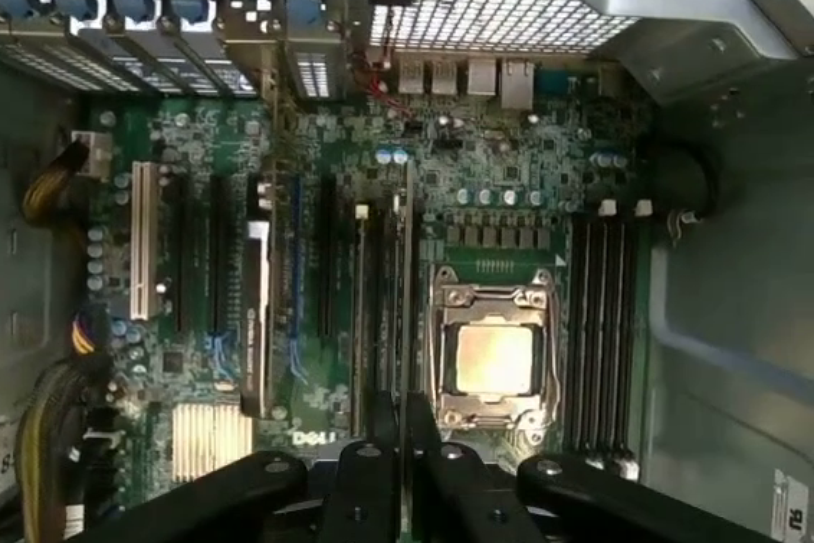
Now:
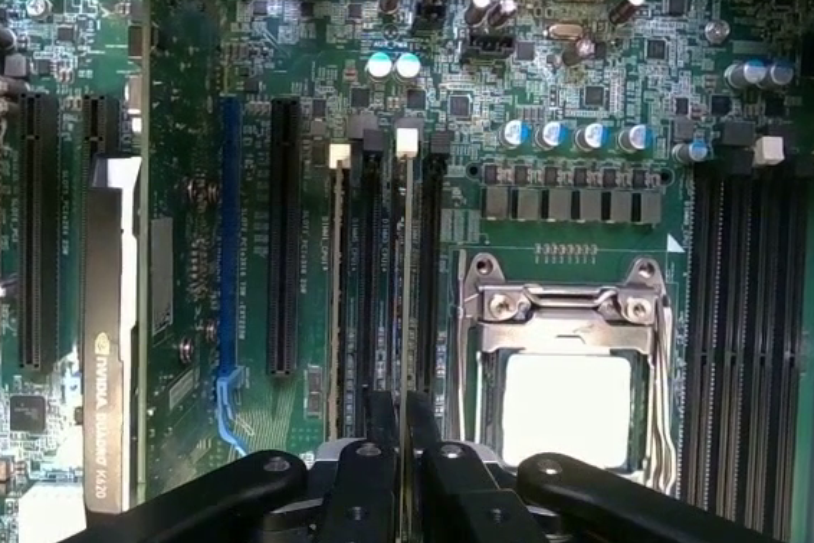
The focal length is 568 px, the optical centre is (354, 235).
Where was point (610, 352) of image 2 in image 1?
[520, 324]
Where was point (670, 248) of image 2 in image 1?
[558, 263]
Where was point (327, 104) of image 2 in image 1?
[352, 177]
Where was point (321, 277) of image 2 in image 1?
[349, 280]
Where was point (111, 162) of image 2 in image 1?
[253, 223]
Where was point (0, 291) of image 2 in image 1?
[163, 289]
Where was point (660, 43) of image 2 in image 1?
[551, 141]
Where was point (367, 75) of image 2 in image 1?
[376, 161]
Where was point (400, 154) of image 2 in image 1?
[396, 209]
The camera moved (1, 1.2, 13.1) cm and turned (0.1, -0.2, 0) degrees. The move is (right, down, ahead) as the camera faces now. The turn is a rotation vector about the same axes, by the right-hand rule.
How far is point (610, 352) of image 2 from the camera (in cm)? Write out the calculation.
Match in image 1: (520, 324)
Lens distortion: small
With the camera's turn undone = (520, 324) rotated by (-0.1, 0.2, 0) degrees = (522, 325)
Disparity in x = 522 - 610 = -88 px
Pixels from centre = 522 - 354 = 168 px
Depth = (focal length * move right - pixels from centre * move ahead) / disparity = (568 * 1 - 168 * 13.1) / (-88) = (568 - 2200.8) / (-88) = -1632.8 / (-88) = 18.6 cm
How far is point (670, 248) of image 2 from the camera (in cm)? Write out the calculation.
Match in image 1: (558, 263)
Lens distortion: small
With the camera's turn undone = (558, 263) rotated by (-0.1, 0.2, 0) degrees = (560, 264)
Disparity in x = 560 - 670 = -110 px
Pixels from centre = 560 - 354 = 206 px
Depth = (focal length * move right - pixels from centre * move ahead) / disparity = (568 * 1 - 206 * 13.1) / (-110) = (568 - 2698.6) / (-110) = -2130.6 / (-110) = 19.4 cm
